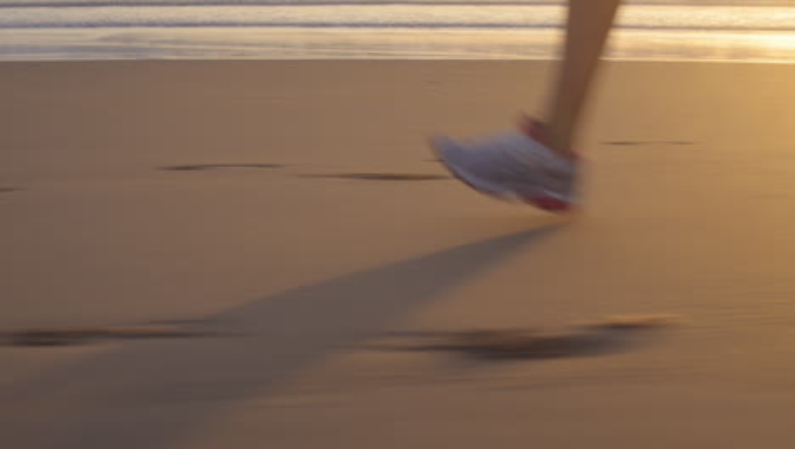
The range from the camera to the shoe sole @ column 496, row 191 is 9 feet.
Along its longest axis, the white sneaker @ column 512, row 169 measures 1 foot.
